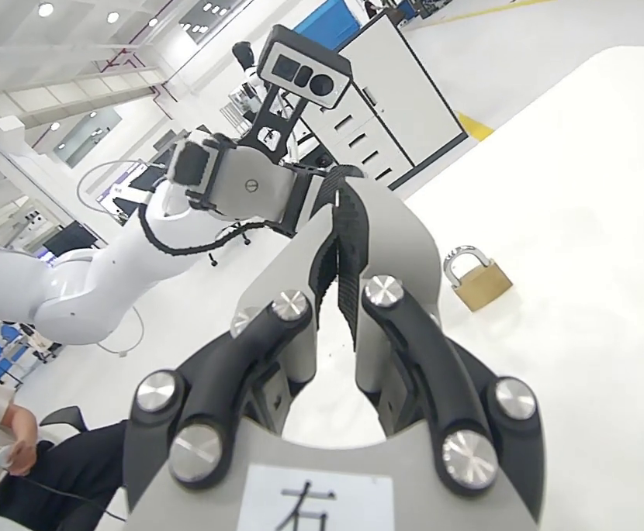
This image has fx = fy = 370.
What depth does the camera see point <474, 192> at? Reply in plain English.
From the lens, point <474, 192> is about 0.46 m away.
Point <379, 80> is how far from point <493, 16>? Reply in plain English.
The Euclidean distance from point <493, 16> to point <379, 80> measures 2.69 m.
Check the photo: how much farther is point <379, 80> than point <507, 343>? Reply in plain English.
Point <379, 80> is more remote from the camera than point <507, 343> by 1.72 m.
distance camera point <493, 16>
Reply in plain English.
The camera depth at point <493, 16> is 3.59 m.
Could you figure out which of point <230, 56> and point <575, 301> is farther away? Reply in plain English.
Of point <230, 56> and point <575, 301>, the one with the larger depth is point <230, 56>.
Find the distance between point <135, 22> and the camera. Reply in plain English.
From where the picture was taken, point <135, 22> is about 5.12 m away.
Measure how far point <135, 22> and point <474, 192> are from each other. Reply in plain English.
Point <135, 22> and point <474, 192> are 6.66 m apart.
